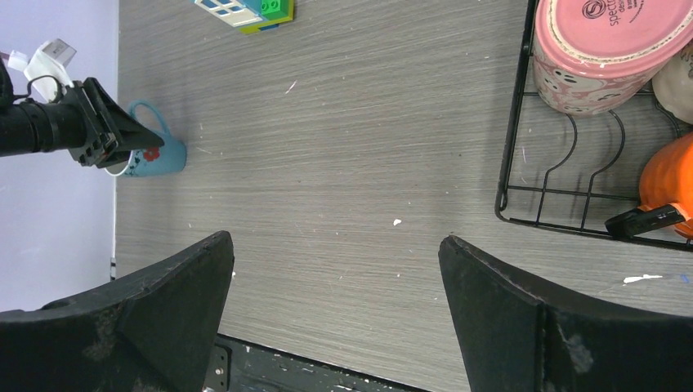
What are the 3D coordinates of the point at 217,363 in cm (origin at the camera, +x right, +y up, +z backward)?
(-19.4, -25.6, -54.9)

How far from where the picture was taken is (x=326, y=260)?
1.528ft

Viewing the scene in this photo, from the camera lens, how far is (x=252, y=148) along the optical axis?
1.730 feet

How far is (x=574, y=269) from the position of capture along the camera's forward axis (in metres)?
0.334

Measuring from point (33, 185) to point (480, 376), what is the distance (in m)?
0.822

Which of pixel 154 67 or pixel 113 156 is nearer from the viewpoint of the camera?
pixel 113 156

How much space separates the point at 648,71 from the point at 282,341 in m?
0.483

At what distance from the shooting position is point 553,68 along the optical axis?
23.6cm

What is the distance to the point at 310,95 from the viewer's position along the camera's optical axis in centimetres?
47.8

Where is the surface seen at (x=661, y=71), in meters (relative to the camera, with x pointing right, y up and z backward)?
(0.244, 0.099, -0.267)

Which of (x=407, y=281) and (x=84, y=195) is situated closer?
(x=407, y=281)

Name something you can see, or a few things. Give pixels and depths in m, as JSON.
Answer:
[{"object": "orange mug", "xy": [671, 184], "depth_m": 0.227}, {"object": "rack", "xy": [543, 190], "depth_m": 0.340}, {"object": "pink mug", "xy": [605, 49], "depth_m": 0.209}]

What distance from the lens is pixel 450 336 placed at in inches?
15.31

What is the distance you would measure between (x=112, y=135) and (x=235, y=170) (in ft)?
0.547

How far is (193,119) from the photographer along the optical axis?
0.591 m

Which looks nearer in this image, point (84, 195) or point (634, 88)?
point (634, 88)

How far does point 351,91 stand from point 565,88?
252 mm

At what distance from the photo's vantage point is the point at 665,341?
0.154 ft
